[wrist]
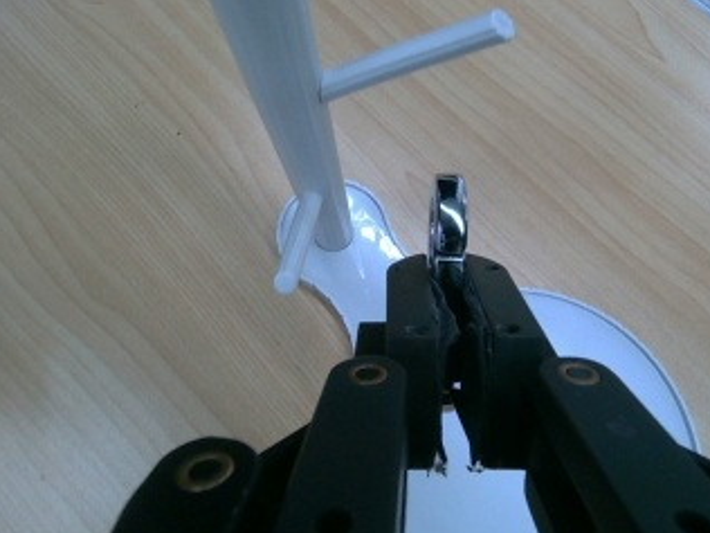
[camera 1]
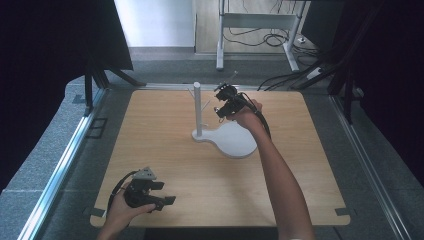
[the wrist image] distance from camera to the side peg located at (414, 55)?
122 millimetres
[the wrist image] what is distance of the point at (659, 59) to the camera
279 millimetres
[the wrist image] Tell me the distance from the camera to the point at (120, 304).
267 millimetres
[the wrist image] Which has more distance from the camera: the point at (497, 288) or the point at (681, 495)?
the point at (497, 288)
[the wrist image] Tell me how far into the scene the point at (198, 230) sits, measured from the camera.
275 millimetres
